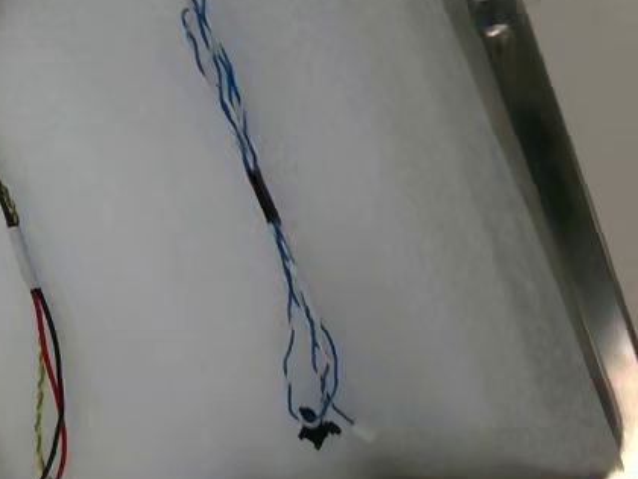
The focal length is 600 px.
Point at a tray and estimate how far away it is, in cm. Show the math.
Location: (413, 139)
Edges: (22, 219), (543, 66)
Span in pixels = √((543 - 22)² + (219 - 66)²) = 543 px
Physical span ≈ 17.8 cm
Depth = focal length · physical span / span in pixels = 600 · 17.8 / 543 = 19.7 cm
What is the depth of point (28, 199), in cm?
21.8
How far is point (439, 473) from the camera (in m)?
0.203
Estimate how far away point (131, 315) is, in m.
0.219
